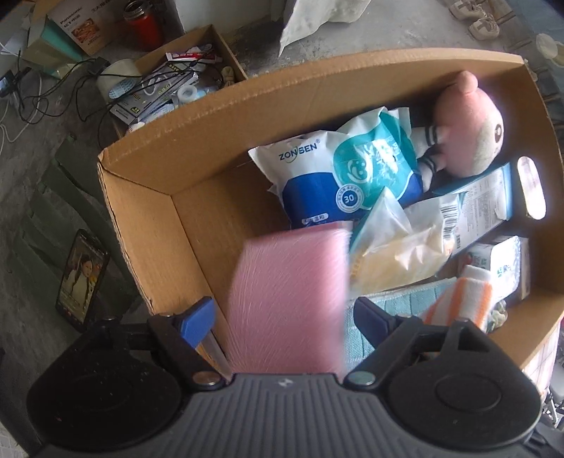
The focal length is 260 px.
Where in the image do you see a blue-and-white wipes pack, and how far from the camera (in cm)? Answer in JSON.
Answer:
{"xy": [317, 175], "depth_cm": 18.1}

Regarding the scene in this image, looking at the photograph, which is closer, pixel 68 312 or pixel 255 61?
pixel 68 312

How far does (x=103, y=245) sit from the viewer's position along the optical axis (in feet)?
1.097

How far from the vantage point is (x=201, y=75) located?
54.4 cm

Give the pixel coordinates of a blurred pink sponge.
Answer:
(289, 288)

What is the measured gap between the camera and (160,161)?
5.39 inches

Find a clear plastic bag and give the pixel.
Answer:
(398, 246)

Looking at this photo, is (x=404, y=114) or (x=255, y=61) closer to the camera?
(x=404, y=114)

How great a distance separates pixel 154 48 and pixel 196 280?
730mm

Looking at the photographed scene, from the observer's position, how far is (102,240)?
33.4 cm

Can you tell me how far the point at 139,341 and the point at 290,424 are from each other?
6.7 centimetres

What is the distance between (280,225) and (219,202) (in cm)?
5.9

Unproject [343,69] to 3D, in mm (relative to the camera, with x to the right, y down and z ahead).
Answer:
(32, -90, 115)

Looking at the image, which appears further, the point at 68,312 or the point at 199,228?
the point at 68,312

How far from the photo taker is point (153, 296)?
0.120m

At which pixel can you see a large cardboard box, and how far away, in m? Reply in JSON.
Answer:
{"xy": [211, 116], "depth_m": 0.116}

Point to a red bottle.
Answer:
(142, 25)

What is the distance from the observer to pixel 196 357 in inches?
2.71

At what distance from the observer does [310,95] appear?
0.133 metres

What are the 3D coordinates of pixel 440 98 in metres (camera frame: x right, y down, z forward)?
(0.143, -0.129, 0.182)

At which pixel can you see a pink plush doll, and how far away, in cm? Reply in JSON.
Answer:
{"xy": [465, 123], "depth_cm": 16.8}

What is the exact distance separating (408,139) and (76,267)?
1.548 ft

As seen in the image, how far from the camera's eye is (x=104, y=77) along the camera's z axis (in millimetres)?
390
